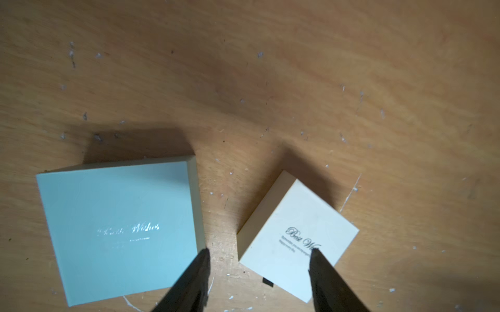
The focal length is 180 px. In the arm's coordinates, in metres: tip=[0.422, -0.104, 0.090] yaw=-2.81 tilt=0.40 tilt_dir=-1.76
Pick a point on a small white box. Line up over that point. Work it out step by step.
Small white box: pixel (294, 223)
Where the gripper would land: (235, 200)
Gap right in the picture ≈ 0.045 m
Gap up in the picture ≈ -0.010 m
Picture right, in the arm's axes = (cos(yaw), sin(yaw)) = (cos(-2.81), sin(-2.81)) = (-0.946, -0.326)
Picture up, in the arm's axes = (-sin(yaw), cos(yaw)) = (0.326, -0.946)
Move = gap right * picture right + gap up * picture up = 0.045 * (-0.946, -0.326) + (-0.010) * (0.326, -0.946) = (-0.046, -0.005) m
New position = tip + move = (0.422, -0.104) + (-0.046, -0.005) = (0.376, -0.109) m
Length of the move = sqrt((-0.046)^2 + (-0.005)^2) = 0.046 m
Lined up before moving (within 0.02 m)? 0.046 >= 0.02, so no
